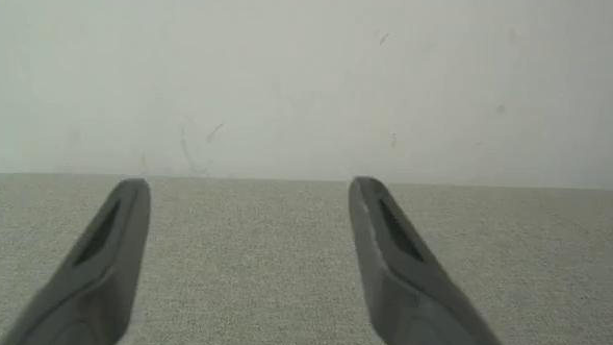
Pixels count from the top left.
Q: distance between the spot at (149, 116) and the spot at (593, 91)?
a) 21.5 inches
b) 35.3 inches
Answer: a) 21.5 inches
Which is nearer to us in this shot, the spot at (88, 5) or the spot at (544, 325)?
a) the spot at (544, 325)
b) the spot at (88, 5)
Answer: a) the spot at (544, 325)
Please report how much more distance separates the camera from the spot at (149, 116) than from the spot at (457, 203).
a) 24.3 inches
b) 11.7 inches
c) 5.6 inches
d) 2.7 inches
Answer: c) 5.6 inches
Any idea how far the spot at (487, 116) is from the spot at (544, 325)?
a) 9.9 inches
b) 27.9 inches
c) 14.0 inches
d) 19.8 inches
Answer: c) 14.0 inches
